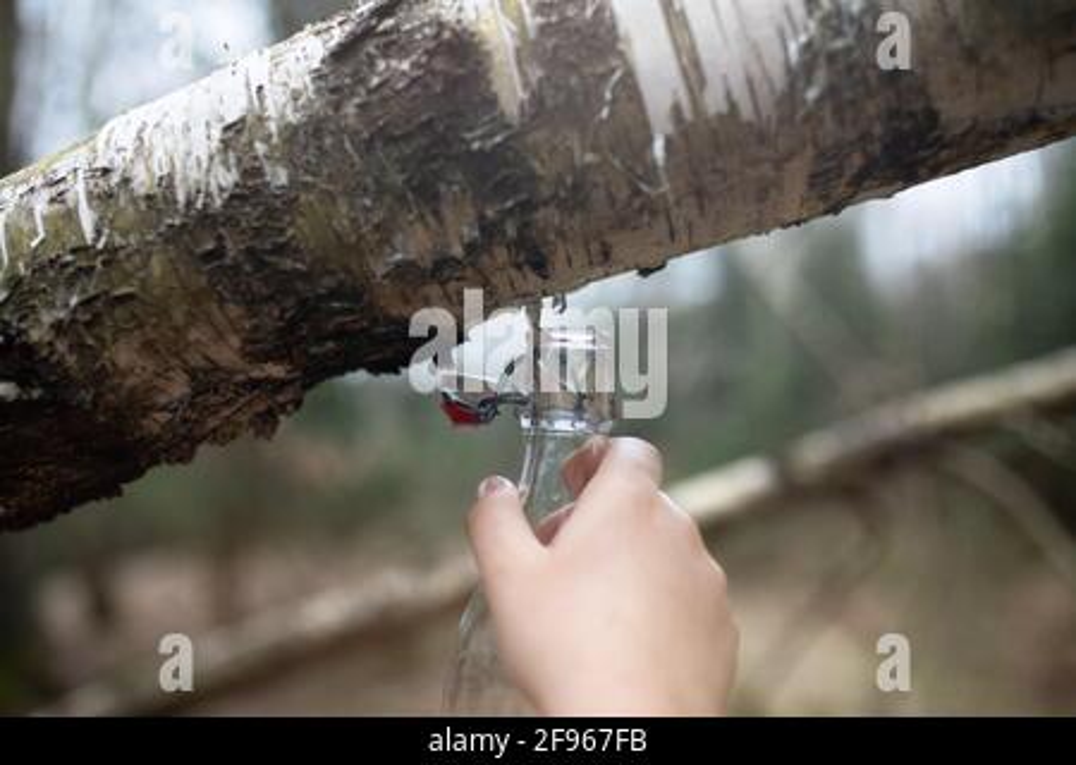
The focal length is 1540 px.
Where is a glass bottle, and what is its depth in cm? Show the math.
Location: (541, 496)
Opposite edges: (469, 711), (589, 328)
Size in the image = √((589 − 469)² + (711 − 328)²) = 401 px
True size ≈ 12.3 cm
Distance = focal length × true size ÷ size in the image = 1540 × 12.3 ÷ 401 = 47.2 cm
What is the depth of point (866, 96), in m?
0.41
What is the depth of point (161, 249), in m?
0.44
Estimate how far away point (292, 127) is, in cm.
42.4
